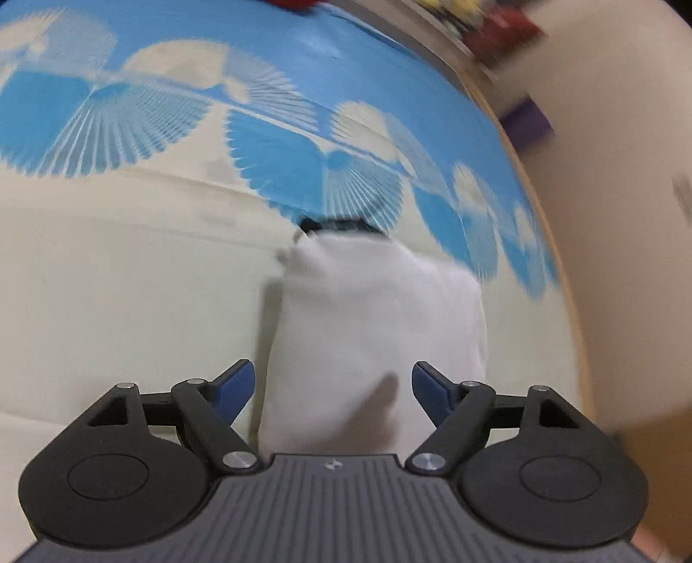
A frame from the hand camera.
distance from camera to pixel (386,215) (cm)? 41.0 cm
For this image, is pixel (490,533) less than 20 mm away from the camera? No
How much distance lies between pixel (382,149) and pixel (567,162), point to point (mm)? 1146 mm
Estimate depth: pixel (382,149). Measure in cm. 47.0 cm
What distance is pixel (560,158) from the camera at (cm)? 108.6 cm
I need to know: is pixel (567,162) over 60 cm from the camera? Yes
